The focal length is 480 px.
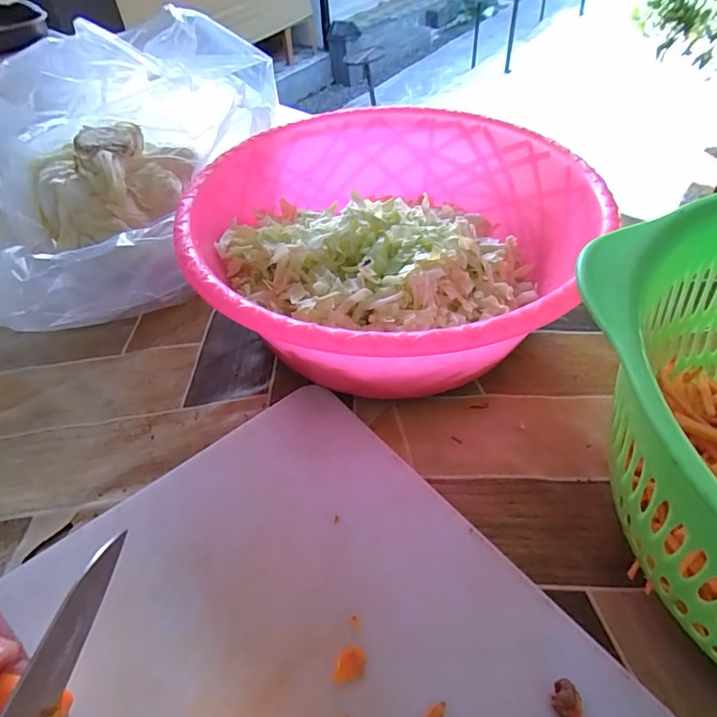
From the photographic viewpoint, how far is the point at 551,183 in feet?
1.015

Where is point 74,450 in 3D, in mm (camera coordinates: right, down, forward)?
(-161, 52, 272)

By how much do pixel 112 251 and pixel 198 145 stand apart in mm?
142

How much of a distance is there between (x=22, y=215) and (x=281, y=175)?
7.46 inches

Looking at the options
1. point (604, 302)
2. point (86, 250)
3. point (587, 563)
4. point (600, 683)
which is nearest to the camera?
point (604, 302)

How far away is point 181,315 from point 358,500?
193 millimetres

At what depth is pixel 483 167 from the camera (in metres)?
0.353

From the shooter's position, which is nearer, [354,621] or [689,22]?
[354,621]

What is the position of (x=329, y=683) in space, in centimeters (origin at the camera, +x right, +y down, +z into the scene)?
(-1.1, 12.7, 18.7)

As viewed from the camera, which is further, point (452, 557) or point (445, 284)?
point (445, 284)

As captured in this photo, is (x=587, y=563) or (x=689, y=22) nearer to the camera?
(x=587, y=563)

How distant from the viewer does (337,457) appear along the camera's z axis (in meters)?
0.254

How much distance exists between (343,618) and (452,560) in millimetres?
54

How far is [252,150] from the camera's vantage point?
1.089ft

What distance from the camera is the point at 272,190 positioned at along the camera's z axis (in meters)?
0.352

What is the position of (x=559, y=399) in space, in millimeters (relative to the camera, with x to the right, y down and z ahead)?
(118, 24, 283)

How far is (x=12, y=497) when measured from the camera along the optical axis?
25.1 centimetres

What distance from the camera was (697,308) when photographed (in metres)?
0.227

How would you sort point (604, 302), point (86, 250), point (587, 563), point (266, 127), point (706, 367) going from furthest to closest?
point (266, 127) → point (86, 250) → point (706, 367) → point (587, 563) → point (604, 302)

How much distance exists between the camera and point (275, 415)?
27.3 centimetres

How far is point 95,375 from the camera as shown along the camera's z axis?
31.1 cm

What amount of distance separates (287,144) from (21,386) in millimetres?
242

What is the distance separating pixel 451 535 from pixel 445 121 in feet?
0.947
